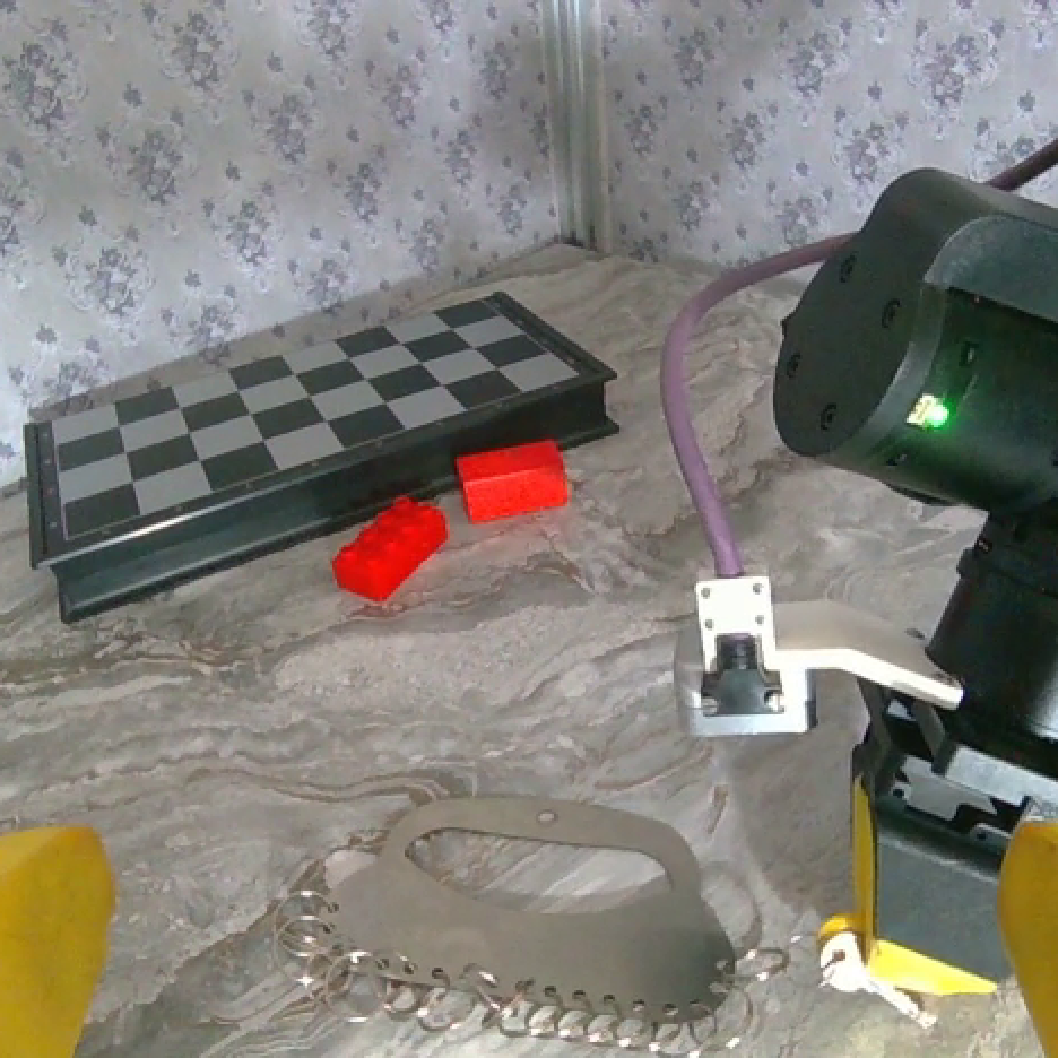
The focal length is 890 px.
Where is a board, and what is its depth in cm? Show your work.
Location: (172, 484)
Edge pixels: (32, 529), (571, 343)
Apparent size = √((571 − 32)² + (529 − 343)²) = 570 px
Actual size ≈ 35.1 cm
Depth = focal length × actual size ÷ apparent size = 890 × 35.1 ÷ 570 = 54.8 cm
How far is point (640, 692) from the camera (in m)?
0.407
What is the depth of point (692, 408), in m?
0.609
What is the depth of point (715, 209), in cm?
85.5
